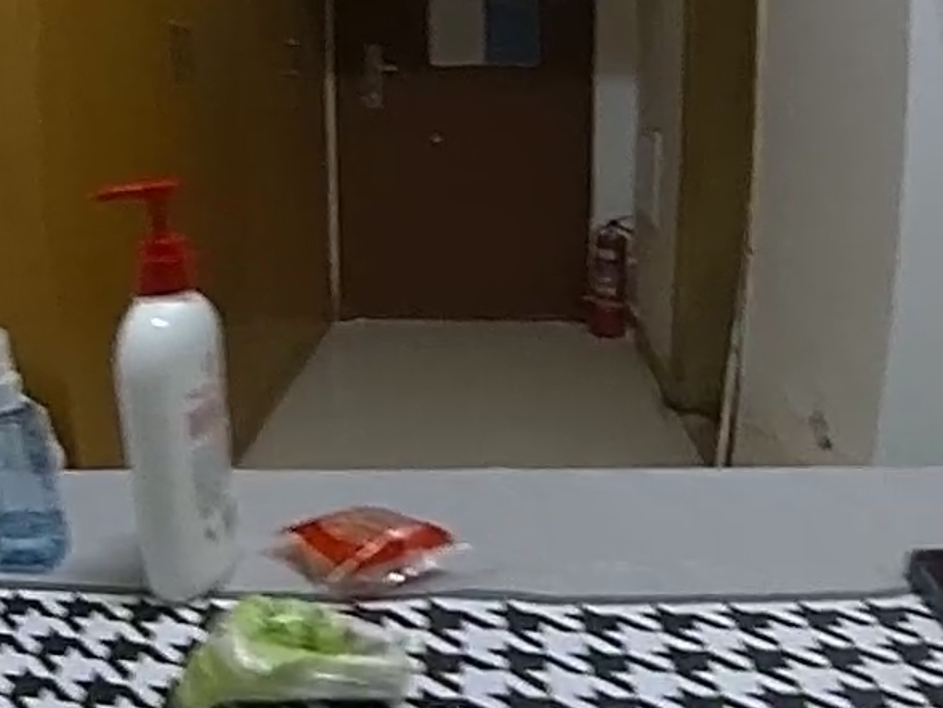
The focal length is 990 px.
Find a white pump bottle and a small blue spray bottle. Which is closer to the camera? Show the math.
White pump bottle: pixel (175, 439), depth ≈ 44.0 cm
Small blue spray bottle: pixel (15, 471), depth ≈ 48.6 cm
Comparison: 44.0 < 48.6
Closer: white pump bottle
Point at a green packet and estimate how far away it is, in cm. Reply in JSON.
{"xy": [295, 647], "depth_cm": 37.9}
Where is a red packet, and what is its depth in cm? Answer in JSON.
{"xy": [371, 546], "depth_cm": 47.3}
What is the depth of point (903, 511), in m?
0.564
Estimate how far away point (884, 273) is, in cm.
134.9
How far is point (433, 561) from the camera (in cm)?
48.3
